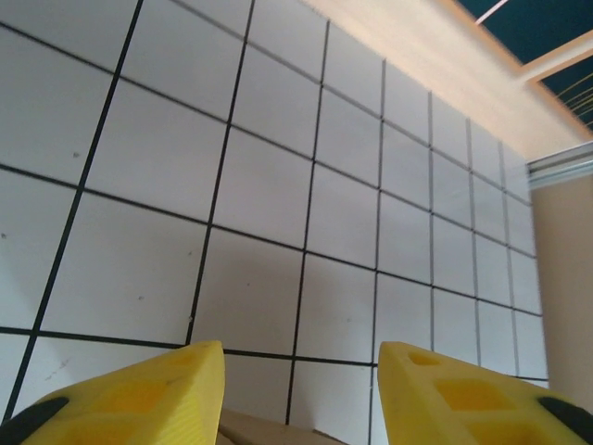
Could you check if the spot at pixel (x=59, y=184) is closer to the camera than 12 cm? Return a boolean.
False
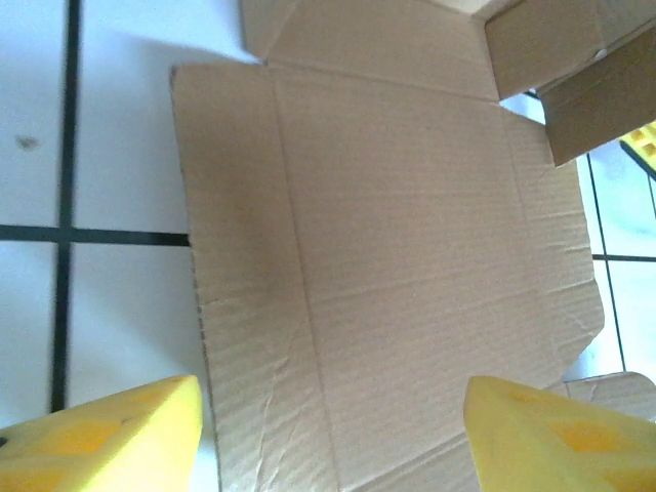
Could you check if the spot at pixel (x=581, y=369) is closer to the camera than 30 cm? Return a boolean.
True
